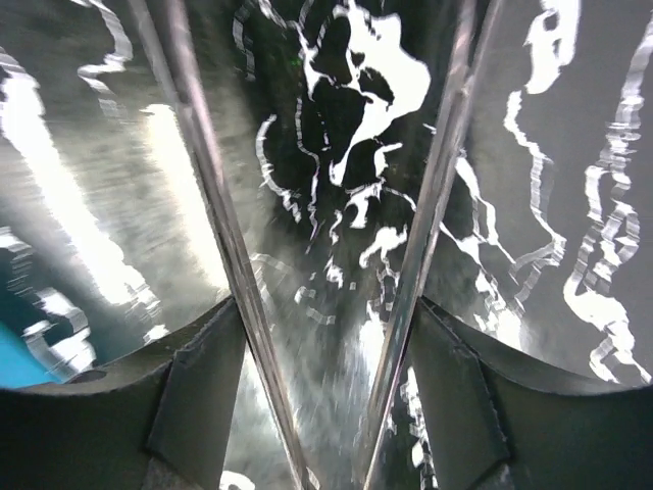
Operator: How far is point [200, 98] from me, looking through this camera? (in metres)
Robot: 0.134 m
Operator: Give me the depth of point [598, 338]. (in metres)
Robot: 0.187 m
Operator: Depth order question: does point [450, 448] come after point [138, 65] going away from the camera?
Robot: No
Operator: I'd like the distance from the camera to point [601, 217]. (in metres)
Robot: 0.156 m
